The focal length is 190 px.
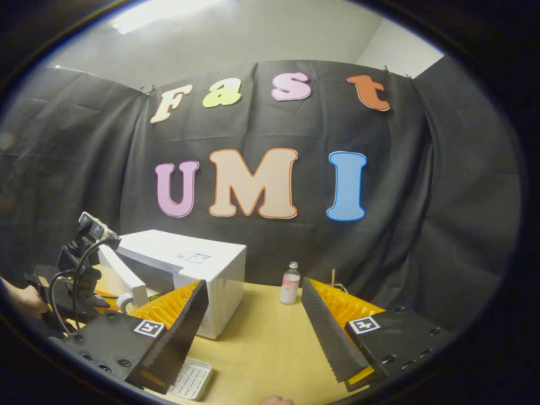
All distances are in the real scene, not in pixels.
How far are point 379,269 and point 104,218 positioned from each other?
1.52m

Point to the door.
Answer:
(120, 273)

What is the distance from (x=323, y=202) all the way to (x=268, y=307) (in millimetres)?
478

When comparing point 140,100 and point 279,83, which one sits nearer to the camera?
point 279,83

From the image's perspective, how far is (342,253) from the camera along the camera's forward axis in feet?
2.12

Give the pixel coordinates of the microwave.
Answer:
[199, 267]

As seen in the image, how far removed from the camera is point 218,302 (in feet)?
1.11

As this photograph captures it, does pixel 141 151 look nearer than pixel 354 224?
No

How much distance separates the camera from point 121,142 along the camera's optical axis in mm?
822

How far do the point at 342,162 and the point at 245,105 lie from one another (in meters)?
0.53

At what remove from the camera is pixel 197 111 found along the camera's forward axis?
79.0cm

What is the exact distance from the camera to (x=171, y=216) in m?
0.79

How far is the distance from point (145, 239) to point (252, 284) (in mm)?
481

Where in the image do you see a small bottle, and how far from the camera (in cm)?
[291,283], 53.9 cm

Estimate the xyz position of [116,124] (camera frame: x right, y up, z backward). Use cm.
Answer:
(-101.3, 62.2, -75.2)

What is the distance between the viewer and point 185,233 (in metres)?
0.77

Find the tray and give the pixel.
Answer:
(190, 377)

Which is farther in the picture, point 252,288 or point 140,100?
point 140,100

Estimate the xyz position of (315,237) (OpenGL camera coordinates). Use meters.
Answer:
(0.176, -0.150, -0.664)

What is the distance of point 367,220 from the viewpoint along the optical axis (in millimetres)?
626

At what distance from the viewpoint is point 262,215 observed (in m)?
0.70
